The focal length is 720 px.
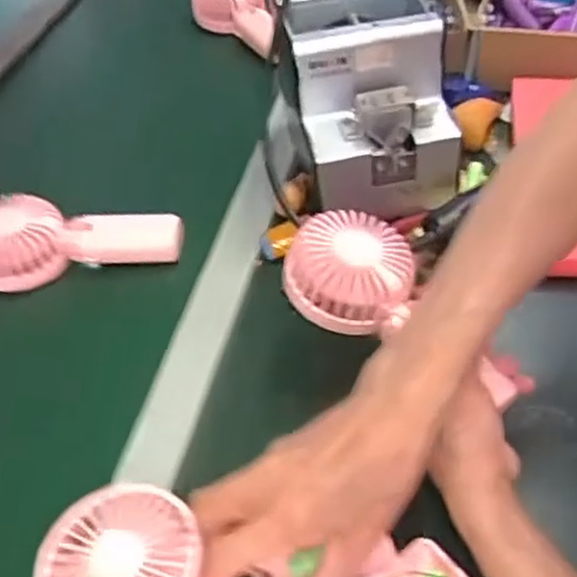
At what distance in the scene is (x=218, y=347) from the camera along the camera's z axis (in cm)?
56.2

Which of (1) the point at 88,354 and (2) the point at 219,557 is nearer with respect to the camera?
(2) the point at 219,557

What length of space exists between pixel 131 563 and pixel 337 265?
0.724 ft

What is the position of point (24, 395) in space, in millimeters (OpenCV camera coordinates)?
(-263, 108, 743)

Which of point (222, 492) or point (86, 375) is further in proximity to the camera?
point (86, 375)

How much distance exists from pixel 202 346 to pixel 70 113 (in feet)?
1.491

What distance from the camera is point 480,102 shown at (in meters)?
0.692

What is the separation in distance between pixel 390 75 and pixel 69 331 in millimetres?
400

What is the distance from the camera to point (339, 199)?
2.015ft

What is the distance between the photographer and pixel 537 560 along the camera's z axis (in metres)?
0.367

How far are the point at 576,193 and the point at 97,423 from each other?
0.556m

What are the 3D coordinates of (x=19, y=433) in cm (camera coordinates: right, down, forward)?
(-27.0, 14.8, 74.7)

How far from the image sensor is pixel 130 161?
3.024 ft

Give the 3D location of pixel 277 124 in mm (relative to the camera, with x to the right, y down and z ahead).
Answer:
(-10, -169, 762)

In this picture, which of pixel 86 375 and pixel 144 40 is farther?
pixel 144 40

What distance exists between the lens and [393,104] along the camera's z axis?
0.573m

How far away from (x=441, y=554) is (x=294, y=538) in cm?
10.1

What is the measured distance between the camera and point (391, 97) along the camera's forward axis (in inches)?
22.71

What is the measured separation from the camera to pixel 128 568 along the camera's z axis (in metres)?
0.395

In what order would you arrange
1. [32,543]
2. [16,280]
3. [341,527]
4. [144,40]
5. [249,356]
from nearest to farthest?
[341,527]
[249,356]
[16,280]
[32,543]
[144,40]

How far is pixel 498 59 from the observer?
0.732m

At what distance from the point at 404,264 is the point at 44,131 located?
56.7cm

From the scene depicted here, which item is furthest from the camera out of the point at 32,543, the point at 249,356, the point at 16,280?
the point at 32,543
